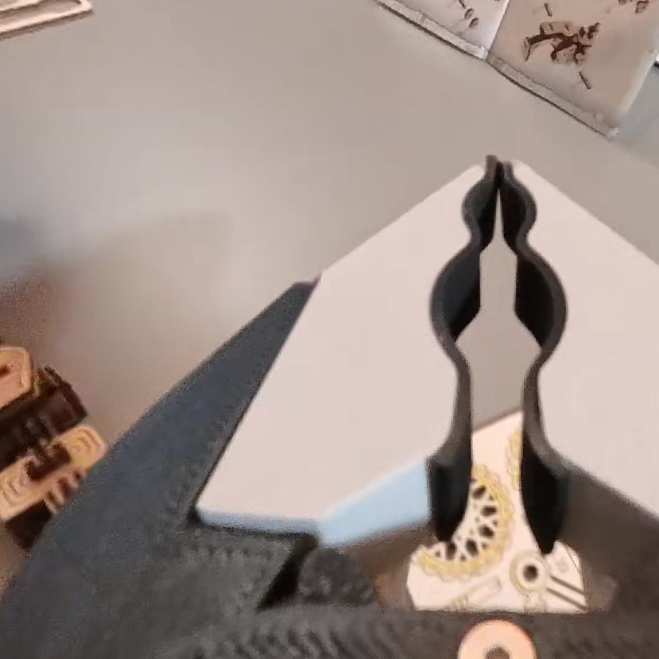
The scene depth at the point at [222, 654] is 5.9cm.
The point at [74, 121] lies at a distance from the point at [159, 170] of about 5.3cm.
The scene depth at the point at [436, 122] is 30.3cm.
